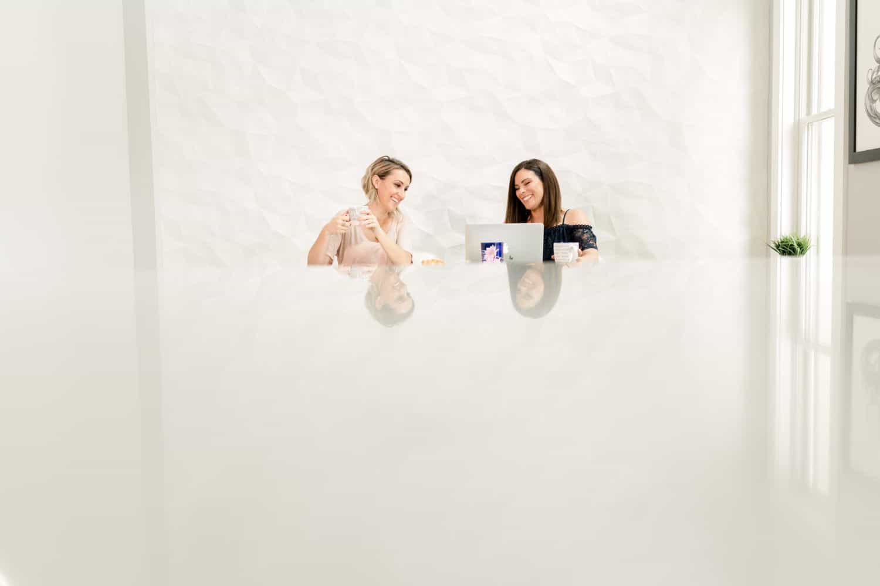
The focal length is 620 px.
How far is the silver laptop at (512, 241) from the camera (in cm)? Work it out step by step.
Endpoints: (465, 243), (543, 243)
Actual size ≈ 30.5 cm
Size in pixels = 543 − 465 = 78 px
Depth = focal length × actual size ÷ size in pixels = 620 × 30.5 ÷ 78 = 242.4 cm
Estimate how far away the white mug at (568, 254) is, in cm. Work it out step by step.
Endpoints: (553, 251), (580, 251)
Actual size ≈ 11.5 cm
Size in pixels = 580 − 553 = 27 px
Depth = focal length × actual size ÷ size in pixels = 620 × 11.5 ÷ 27 = 264.1 cm
